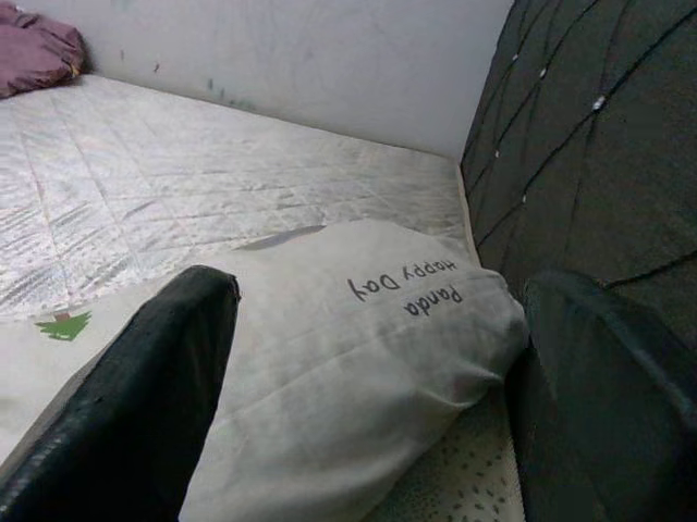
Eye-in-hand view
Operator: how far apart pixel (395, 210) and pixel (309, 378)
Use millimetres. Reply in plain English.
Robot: Roughly 699 mm in a straight line.
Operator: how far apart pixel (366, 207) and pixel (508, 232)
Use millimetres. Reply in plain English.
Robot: Roughly 354 mm in a straight line.
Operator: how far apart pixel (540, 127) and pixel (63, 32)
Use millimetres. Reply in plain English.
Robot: Roughly 1461 mm in a straight line.
